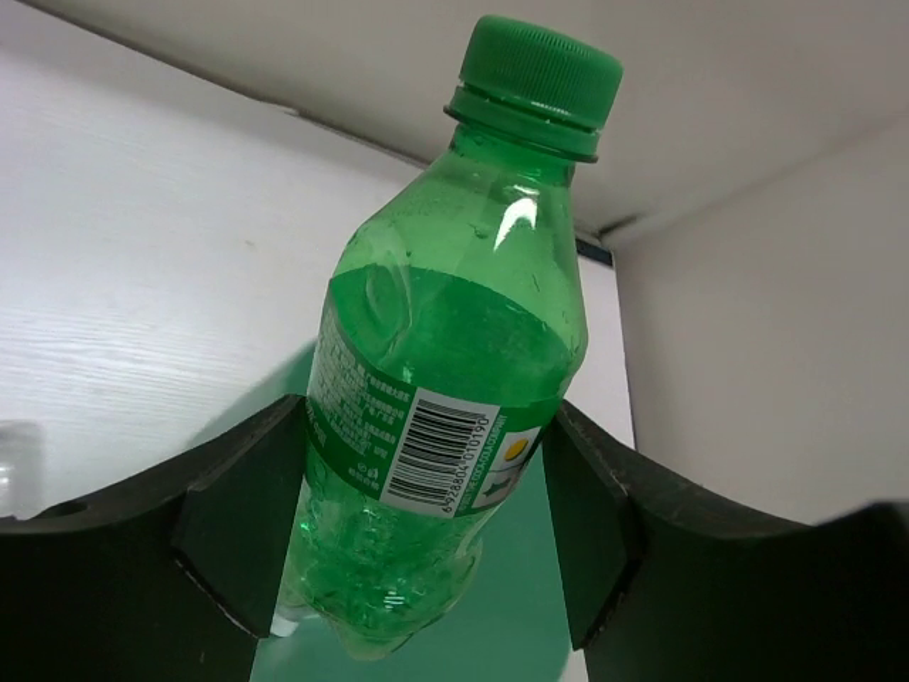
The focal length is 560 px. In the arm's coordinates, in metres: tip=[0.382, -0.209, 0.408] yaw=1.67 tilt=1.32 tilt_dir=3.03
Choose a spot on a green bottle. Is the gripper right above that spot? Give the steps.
Green bottle: pixel (455, 370)
Where the gripper would land: (424, 409)
Gap right in the picture: about -0.025 m (measured parallel to the ground, though from here the point appears right of the landing spot)
Gap up in the picture: about -0.005 m (measured parallel to the ground, though from here the point appears above the landing spot)
Picture right, in the arm's axes = (cos(yaw), sin(yaw)) = (cos(1.67), sin(1.67)) = (-0.099, 0.995)
Picture up, in the arm's axes = (-sin(yaw), cos(yaw)) = (-0.995, -0.099)
Move = gap right * picture right + gap up * picture up = -0.025 * (-0.099, 0.995) + (-0.005) * (-0.995, -0.099) = (0.007, -0.024) m
New position = tip + move = (0.382, -0.209) + (0.007, -0.024) = (0.389, -0.233) m
Distance to move = sqrt(0.007^2 + (-0.024)^2) = 0.025 m
Lined up (within 0.02 m)? 0.025 >= 0.02, so no
